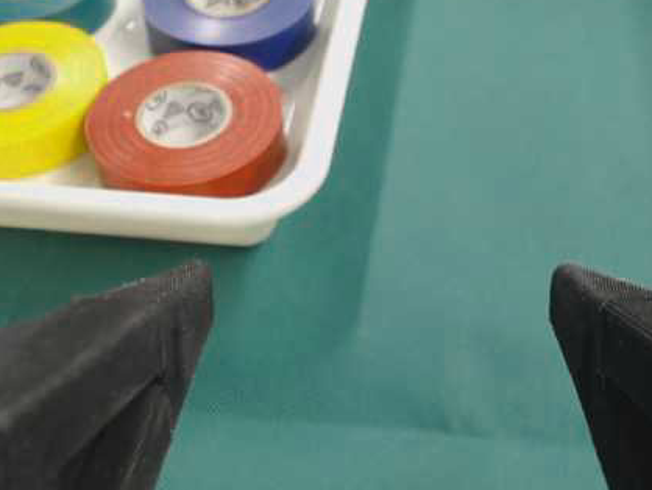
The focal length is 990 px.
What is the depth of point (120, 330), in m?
0.125
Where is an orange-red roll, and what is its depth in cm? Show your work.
Pixel: (187, 124)
Edge pixels: (87, 115), (283, 129)
Apparent size = √((283 − 87)² + (129 − 115)²) = 196 px
True size ≈ 7.6 cm
Distance = focal length × true size / apparent size = 990 × 7.6 / 196 = 38.4 cm
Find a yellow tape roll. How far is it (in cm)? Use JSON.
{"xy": [3, 100], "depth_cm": 38.9}
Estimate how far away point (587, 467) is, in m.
0.296
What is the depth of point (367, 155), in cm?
38.8
